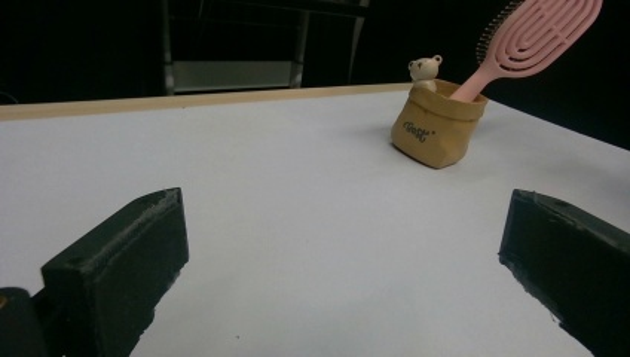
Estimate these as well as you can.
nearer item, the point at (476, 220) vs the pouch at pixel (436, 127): The point at (476, 220)
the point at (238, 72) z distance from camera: 1766 mm
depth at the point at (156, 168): 270 mm
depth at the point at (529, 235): 77 mm
